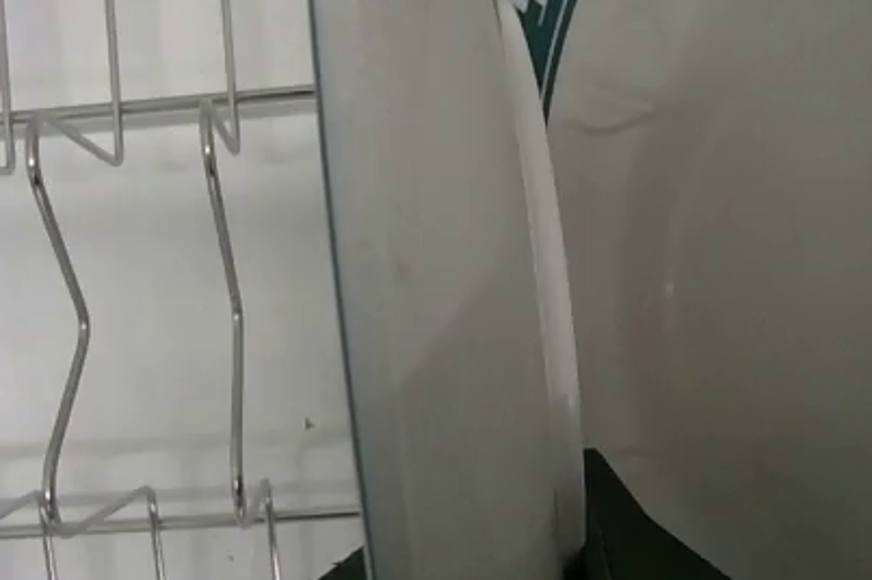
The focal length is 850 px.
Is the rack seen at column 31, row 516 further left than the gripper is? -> yep
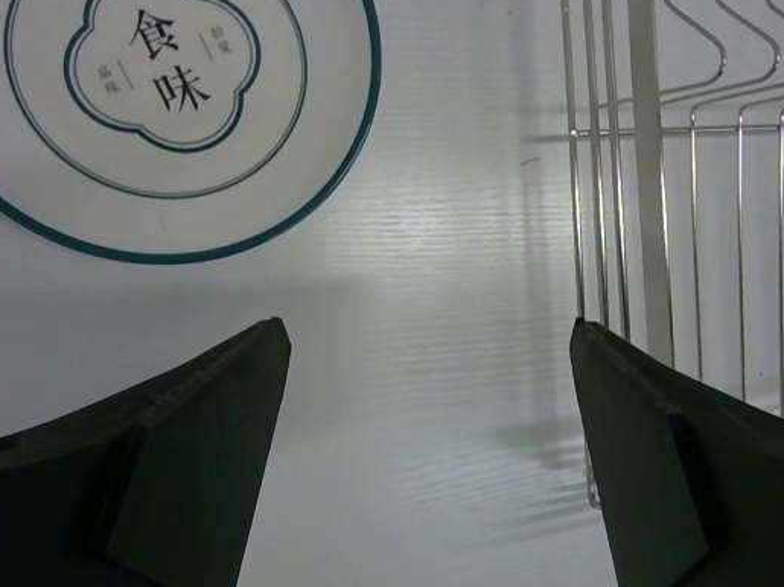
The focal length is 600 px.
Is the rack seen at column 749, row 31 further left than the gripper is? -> nope
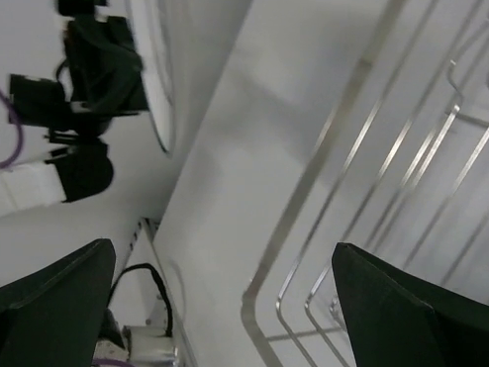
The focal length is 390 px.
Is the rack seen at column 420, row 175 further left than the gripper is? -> nope
